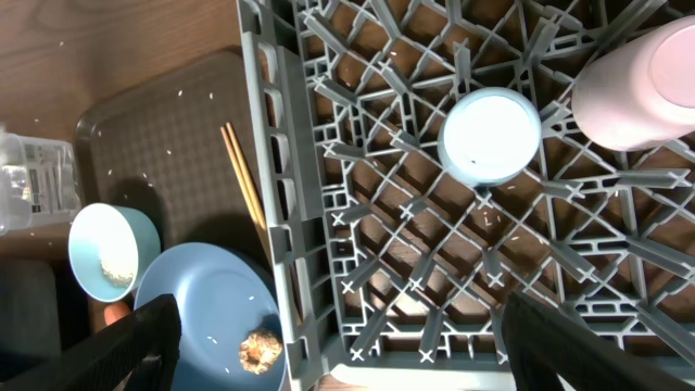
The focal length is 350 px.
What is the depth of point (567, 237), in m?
0.285
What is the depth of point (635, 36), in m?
0.260
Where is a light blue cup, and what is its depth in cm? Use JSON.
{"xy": [112, 228], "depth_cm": 45.4}
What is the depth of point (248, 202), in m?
0.396
